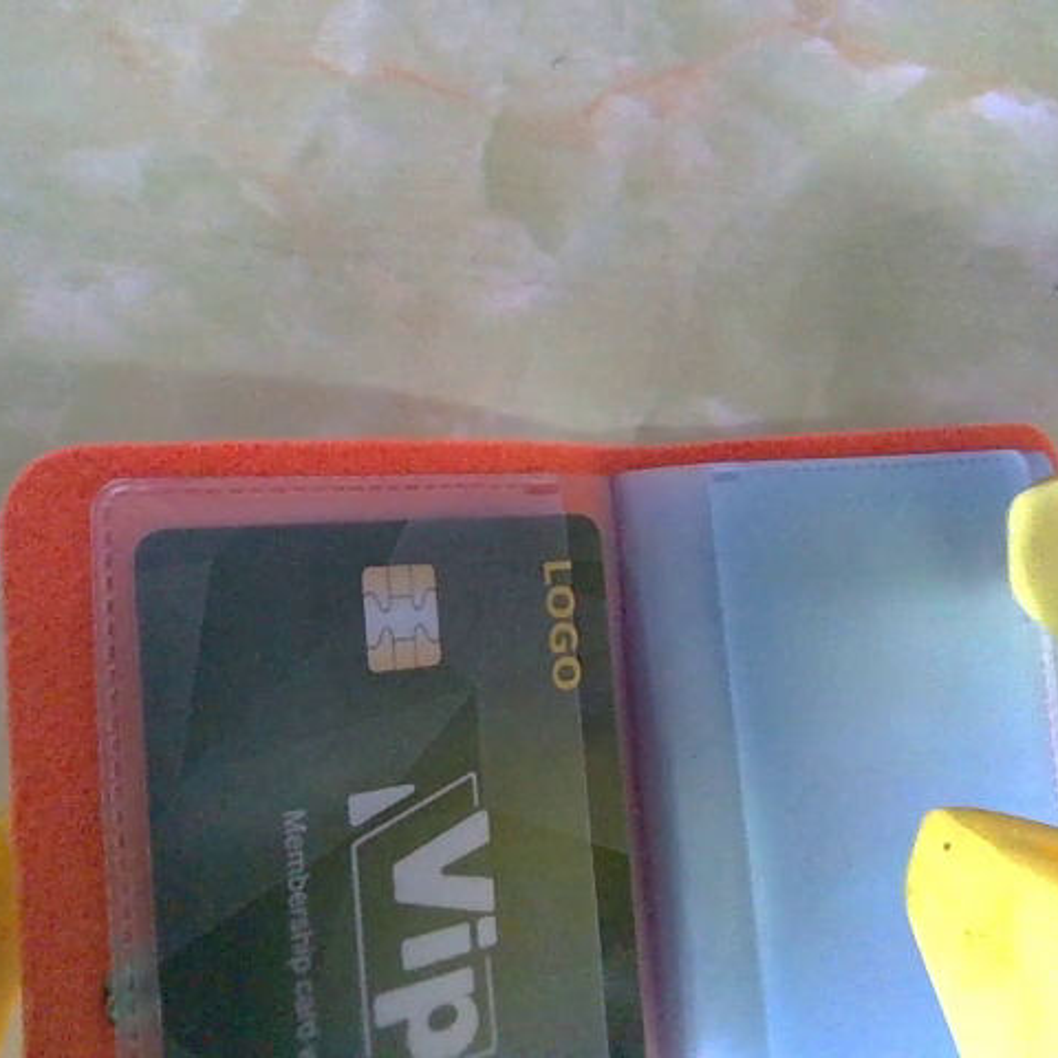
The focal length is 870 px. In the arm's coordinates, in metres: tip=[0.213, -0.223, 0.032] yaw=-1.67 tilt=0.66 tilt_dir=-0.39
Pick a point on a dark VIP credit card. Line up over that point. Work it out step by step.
Dark VIP credit card: at (391, 836)
Going straight down, the gripper lands at: (477, 799)
Gap right in the image ≈ -0.010 m
Gap up in the image ≈ -0.003 m
Image right, in the arm's axes = (cos(yaw), sin(yaw)) = (cos(-1.67), sin(-1.67)) = (-0.099, -0.995)
Image up, in the arm's axes = (-sin(yaw), cos(yaw)) = (0.995, -0.099)
Move = gap right × image right + gap up × image up = -0.010 × (-0.099, -0.995) + (-0.003) × (0.995, -0.099) = (-0.002, 0.010) m
New position = tip + move = (0.213, -0.223) + (-0.002, 0.010) = (0.211, -0.213) m
Length of the move = √((-0.002)² + 0.010²) = 0.010 m
Lined up before moving (within 0.02 m)? 0.010 < 0.02, so yes
